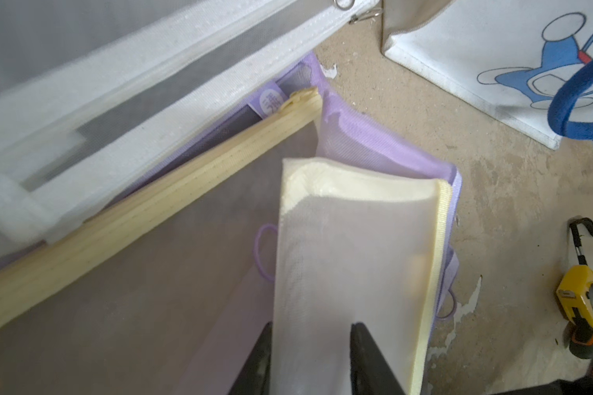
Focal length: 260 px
Sideways, where's the yellow tape measure at pixel (584, 302) compared to the fingertips? (in cm) No need to be exact. Positive means left. -28
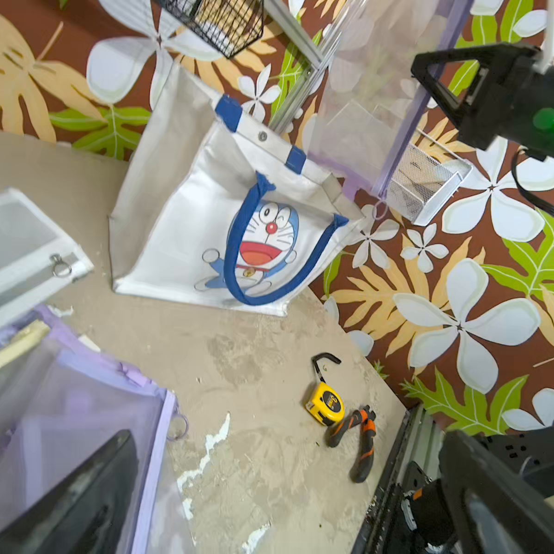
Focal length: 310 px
Sideways, where's the canvas bag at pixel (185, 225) compared to the fingertips? (in cm) No need to be exact. Count left as positive. 13
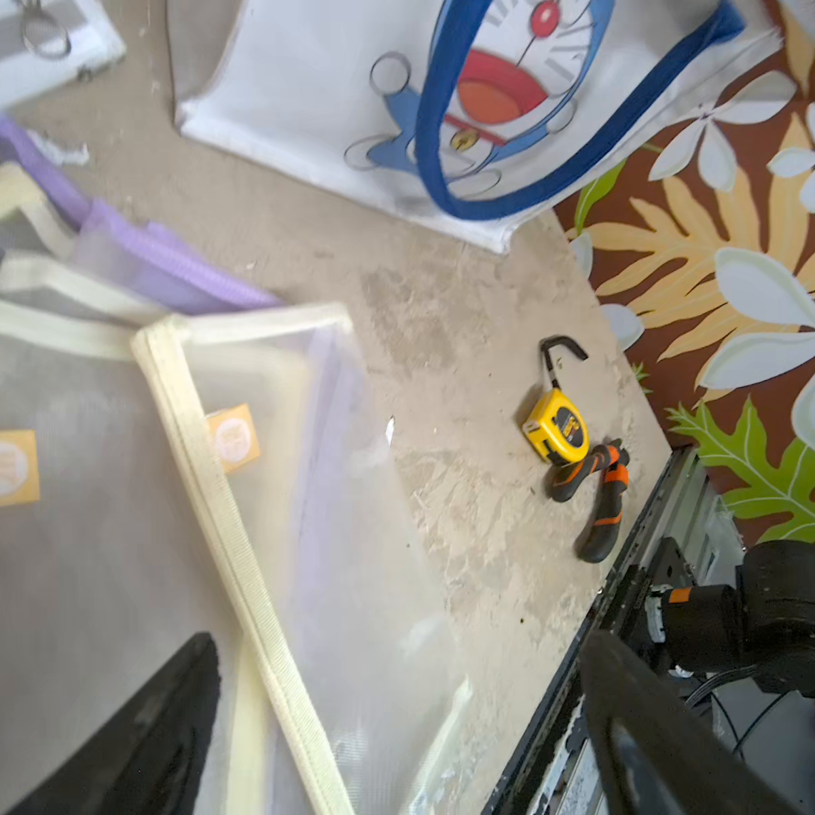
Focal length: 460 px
Sideways, where's the canvas bag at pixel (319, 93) compared to the fingertips? (in cm) No need to be exact. Use signs: + is left. 5
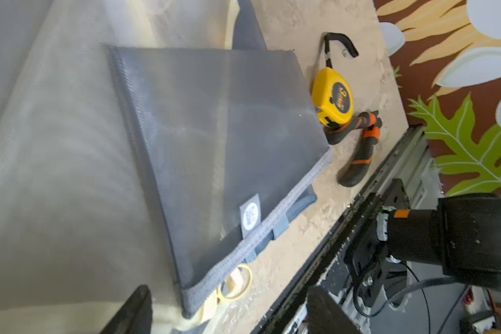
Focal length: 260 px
Sideways, where's the yellow tape measure at pixel (333, 101) compared to the fingertips? (in cm) No need to be exact. Use signs: + is left. -11
